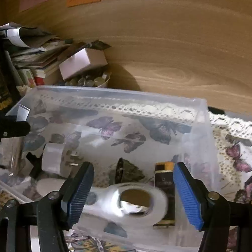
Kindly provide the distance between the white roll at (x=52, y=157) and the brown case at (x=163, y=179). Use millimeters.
132 mm

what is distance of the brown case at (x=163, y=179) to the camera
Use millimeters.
165 mm

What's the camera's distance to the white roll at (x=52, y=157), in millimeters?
166 mm

